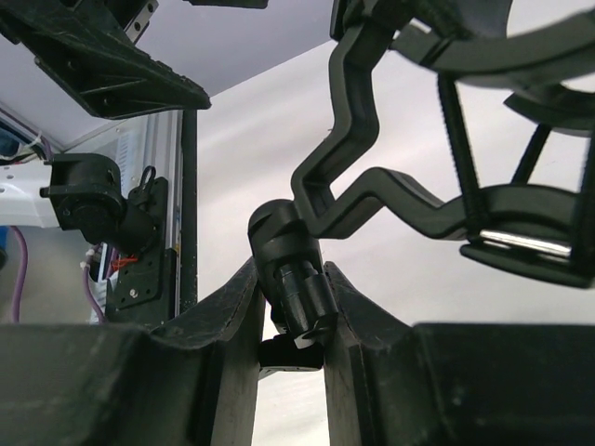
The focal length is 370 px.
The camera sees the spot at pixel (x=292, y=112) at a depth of 522 mm.
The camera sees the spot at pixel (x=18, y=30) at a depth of 185 mm.
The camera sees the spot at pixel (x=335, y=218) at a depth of 88 mm.
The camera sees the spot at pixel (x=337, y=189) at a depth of 424 mm.
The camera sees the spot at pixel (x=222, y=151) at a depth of 542 mm.
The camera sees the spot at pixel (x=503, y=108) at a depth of 392 mm.
